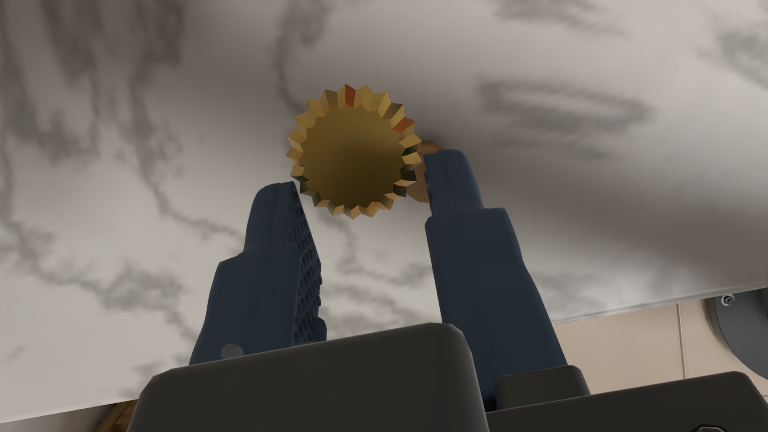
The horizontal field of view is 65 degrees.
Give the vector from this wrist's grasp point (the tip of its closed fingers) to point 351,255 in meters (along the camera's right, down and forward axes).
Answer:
(-0.014, 0.022, 0.167)

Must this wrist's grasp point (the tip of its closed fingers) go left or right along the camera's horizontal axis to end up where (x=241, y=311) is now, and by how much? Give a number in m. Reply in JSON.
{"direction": "left", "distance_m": 0.023}

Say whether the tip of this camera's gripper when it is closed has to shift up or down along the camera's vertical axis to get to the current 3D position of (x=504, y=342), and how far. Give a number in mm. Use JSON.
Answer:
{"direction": "down", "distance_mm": 20}

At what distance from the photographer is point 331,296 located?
1.087ft

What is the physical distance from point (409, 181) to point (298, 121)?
30 mm

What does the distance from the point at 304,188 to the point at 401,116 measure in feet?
0.095

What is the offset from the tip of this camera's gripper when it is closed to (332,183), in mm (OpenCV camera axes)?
(-8, -7, -15)

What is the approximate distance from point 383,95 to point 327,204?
29 millimetres

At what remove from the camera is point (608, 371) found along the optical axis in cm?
130.0

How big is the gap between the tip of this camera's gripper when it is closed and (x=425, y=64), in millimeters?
162

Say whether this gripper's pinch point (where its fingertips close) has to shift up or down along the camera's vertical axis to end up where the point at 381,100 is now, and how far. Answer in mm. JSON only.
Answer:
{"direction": "up", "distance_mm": 26}

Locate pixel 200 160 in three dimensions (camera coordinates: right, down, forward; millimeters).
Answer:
(-95, -29, 315)

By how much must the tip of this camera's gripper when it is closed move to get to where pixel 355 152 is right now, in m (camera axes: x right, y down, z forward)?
(-0.003, -0.014, -0.017)

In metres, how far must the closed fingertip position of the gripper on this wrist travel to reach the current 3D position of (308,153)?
0.026

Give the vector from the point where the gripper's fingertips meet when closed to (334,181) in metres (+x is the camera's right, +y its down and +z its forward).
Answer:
(-0.008, -0.007, -0.015)

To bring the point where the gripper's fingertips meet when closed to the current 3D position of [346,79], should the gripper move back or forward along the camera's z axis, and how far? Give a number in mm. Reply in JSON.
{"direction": "forward", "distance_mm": 145}

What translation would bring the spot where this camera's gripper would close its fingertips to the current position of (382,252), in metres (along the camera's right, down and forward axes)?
(0.003, 0.021, 0.166)

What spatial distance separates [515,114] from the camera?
306 mm

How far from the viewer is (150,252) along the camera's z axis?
327mm

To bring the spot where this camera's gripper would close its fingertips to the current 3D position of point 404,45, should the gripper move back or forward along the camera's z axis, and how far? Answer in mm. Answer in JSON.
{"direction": "forward", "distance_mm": 140}
